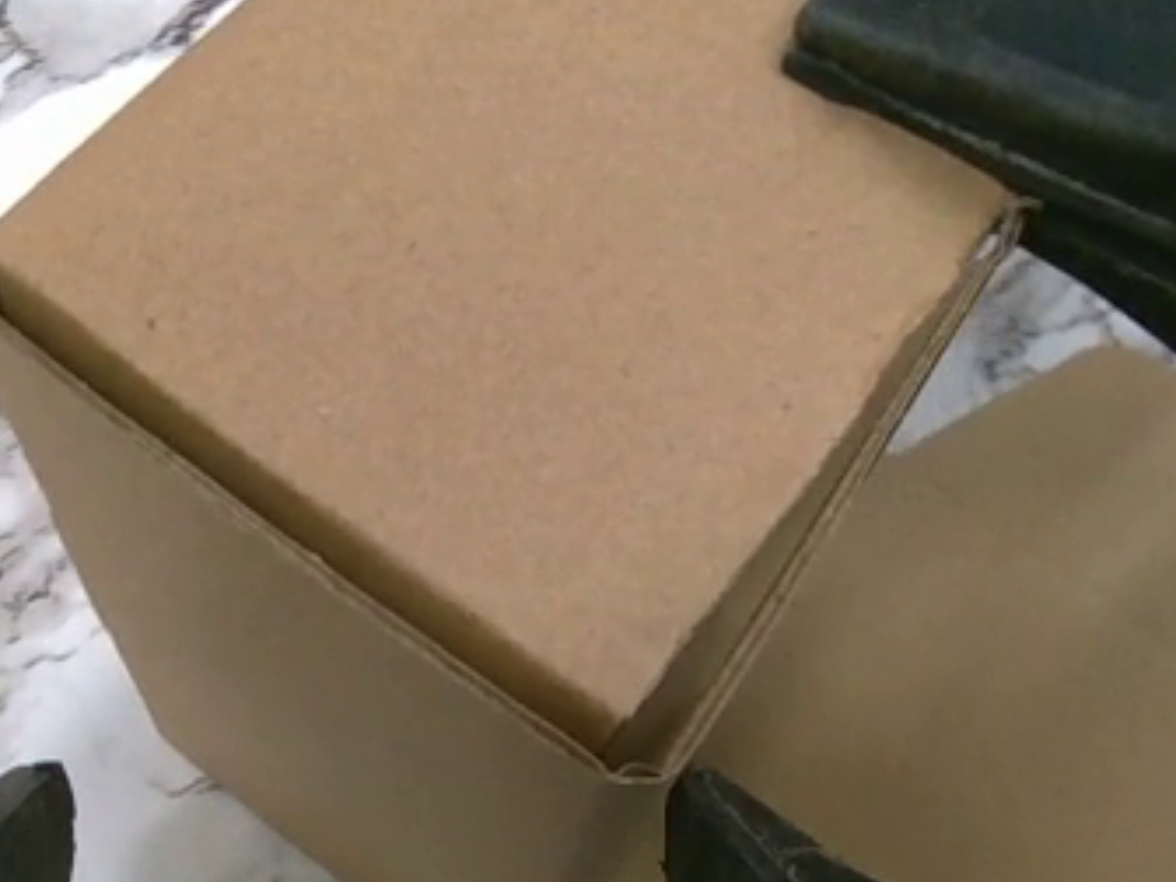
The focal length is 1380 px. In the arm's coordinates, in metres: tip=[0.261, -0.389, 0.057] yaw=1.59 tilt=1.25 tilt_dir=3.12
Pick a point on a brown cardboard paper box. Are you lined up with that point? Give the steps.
Brown cardboard paper box: pixel (456, 355)
Spot straight below the gripper: (363, 805)
Offset right in the picture ≈ 0.002 m
Offset up in the picture ≈ 0.019 m
Picture right, in the arm's axes = (cos(yaw), sin(yaw)) = (cos(1.59), sin(1.59)) = (-0.019, 1.000)
Picture up, in the arm's axes = (-sin(yaw), cos(yaw)) = (-1.000, -0.019)
Move = offset right × picture right + offset up × picture up = 0.002 × (-0.019, 1.000) + 0.019 × (-1.000, -0.019) = (-0.019, 0.002) m
Goal = tip + move = (0.261, -0.389) + (-0.019, 0.002) = (0.242, -0.387) m
Length of the move = √((-0.019)² + 0.002²) = 0.019 m
Lined up (within 0.02 m)? 0.019 < 0.02, so yes
